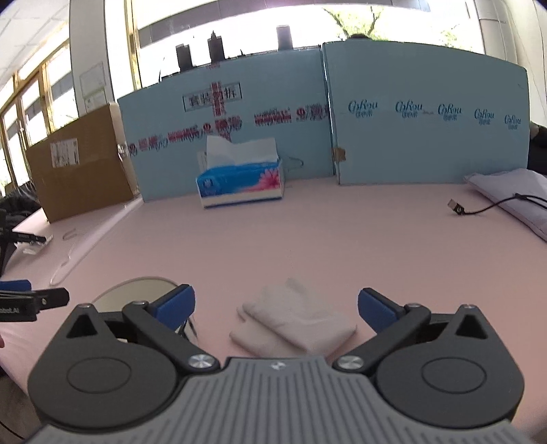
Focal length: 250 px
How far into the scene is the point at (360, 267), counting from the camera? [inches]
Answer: It's about 10.4 in away.
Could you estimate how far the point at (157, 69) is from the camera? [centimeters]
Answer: Its depth is about 196.7 cm.
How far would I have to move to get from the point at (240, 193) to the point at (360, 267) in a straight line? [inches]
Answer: 10.7 in
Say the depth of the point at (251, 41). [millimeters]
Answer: Roughly 2059 mm from the viewpoint.
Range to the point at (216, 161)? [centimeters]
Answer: 48.6 cm.
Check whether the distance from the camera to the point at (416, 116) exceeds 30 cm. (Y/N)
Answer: Y
